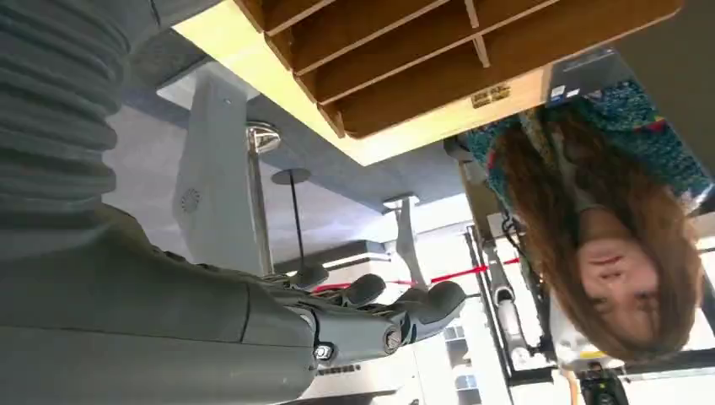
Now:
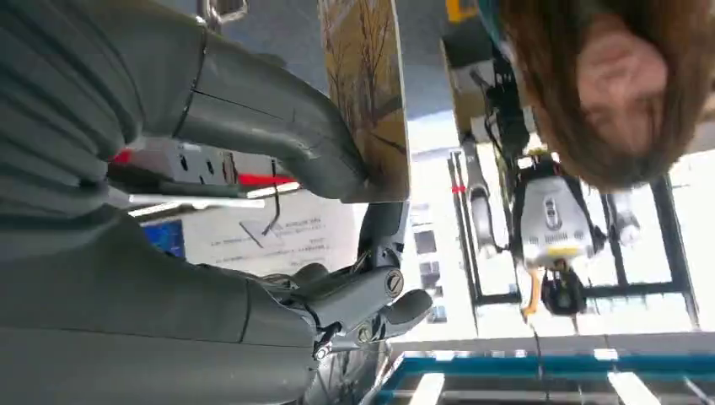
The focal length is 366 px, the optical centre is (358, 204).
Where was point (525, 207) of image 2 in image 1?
[551, 310]
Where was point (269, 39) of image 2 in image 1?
[299, 158]
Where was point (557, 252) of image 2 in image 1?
[592, 355]
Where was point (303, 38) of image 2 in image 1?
[328, 155]
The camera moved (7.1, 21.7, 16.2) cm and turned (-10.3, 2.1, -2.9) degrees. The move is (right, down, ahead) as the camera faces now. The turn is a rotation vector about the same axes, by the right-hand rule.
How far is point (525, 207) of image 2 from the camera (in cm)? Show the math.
In image 1: (551, 310)
Lens distortion: small
Corrected for the turn = (551, 310) rotated by (10.3, -2.1, 2.9) degrees = (524, 249)
Parallax in y = 249 − 207 = 42 px
Pixels from centre = 249 − 204 = 45 px
Depth = (focal length × move down − pixels from centre × move ahead) ÷ parallax = (366 × 21.7 − 45 × 16.2) ÷ 42 = (7942.2 − 729) ÷ 42 = 7213.2 ÷ 42 = 171.7 cm
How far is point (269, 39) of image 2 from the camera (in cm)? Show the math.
In image 1: (299, 158)
Lens distortion: small
Corrected for the turn = (299, 158) rotated by (10.3, -2.1, 2.9) degrees = (287, 85)
Parallax in y = 85 − 39 = 46 px
Pixels from centre = 85 − 204 = -119 px
Depth = (focal length × move down − pixels from centre × move ahead) ÷ parallax = (366 × 21.7 − (-119) × 16.2) ÷ 46 = (7942.2 − (-1927.8)) ÷ 46 = 9870 ÷ 46 = 214.6 cm
